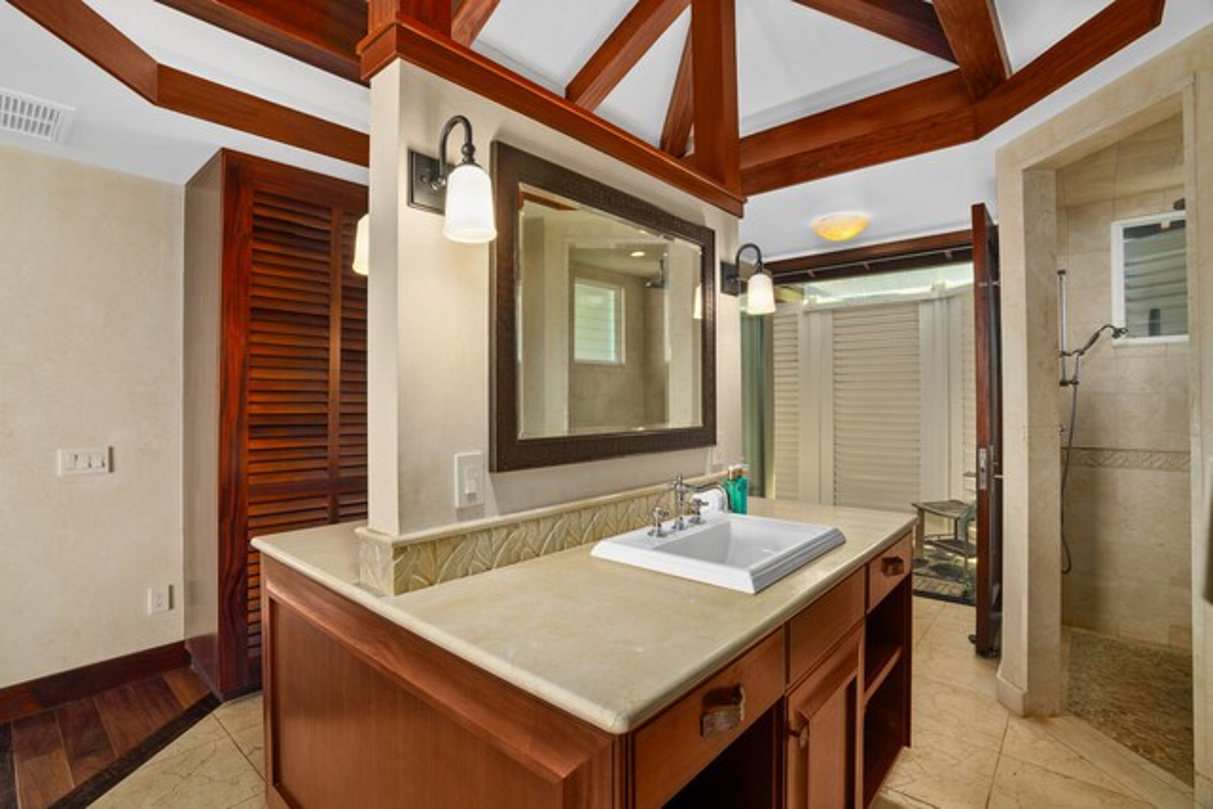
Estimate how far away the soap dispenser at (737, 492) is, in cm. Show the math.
Edge pixels: (736, 464), (736, 513)
True size ≈ 17.1 cm
Size in pixels = 513 − 464 = 49 px
Focal length ≈ 580 px
Depth = focal length × true size / size in pixels = 580 × 17.1 / 49 = 202.4 cm
